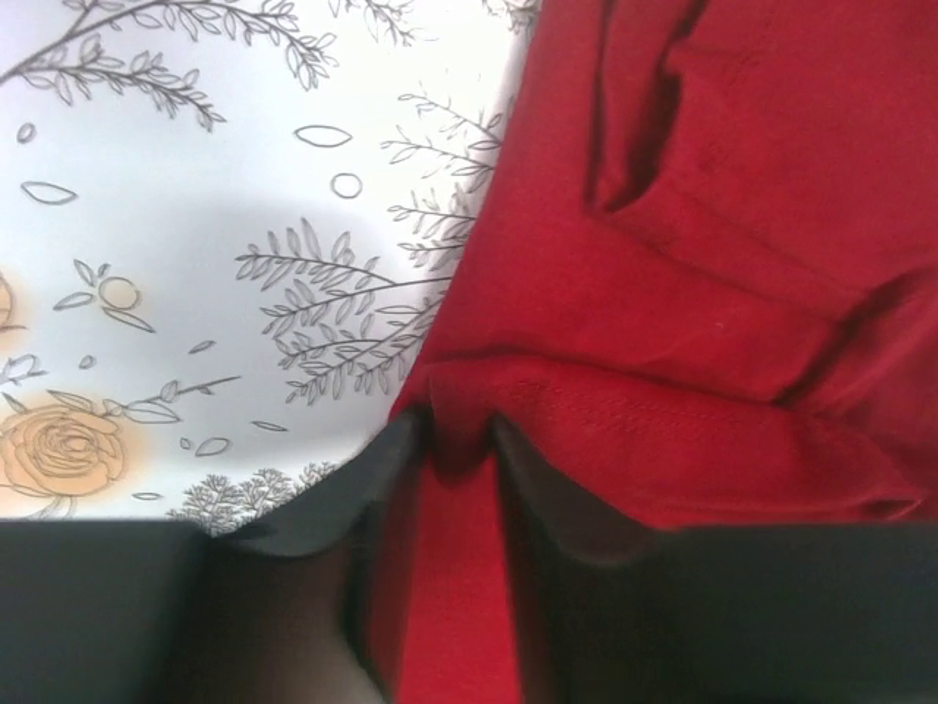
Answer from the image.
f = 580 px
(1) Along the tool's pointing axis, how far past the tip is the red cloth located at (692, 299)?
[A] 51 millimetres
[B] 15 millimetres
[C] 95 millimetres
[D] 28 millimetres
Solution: D
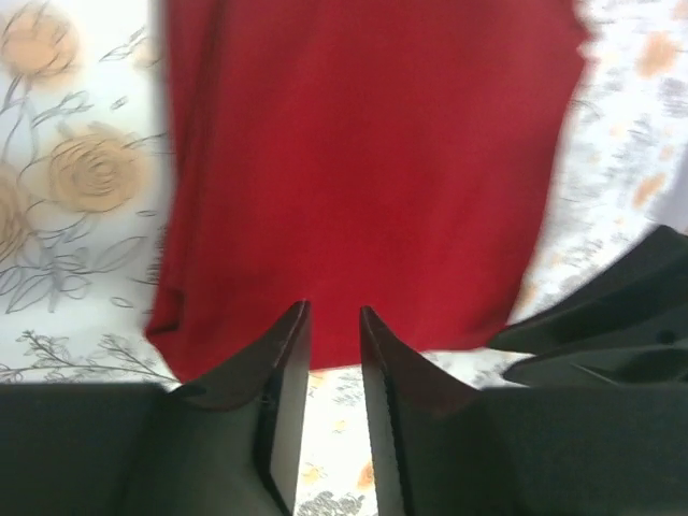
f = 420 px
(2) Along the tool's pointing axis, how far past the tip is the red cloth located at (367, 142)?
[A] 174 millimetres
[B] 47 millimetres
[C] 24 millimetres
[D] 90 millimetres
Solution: D
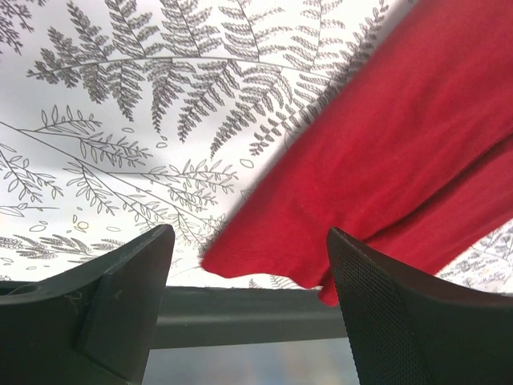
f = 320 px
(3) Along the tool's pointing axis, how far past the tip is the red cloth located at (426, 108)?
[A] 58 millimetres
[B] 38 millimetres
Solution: A
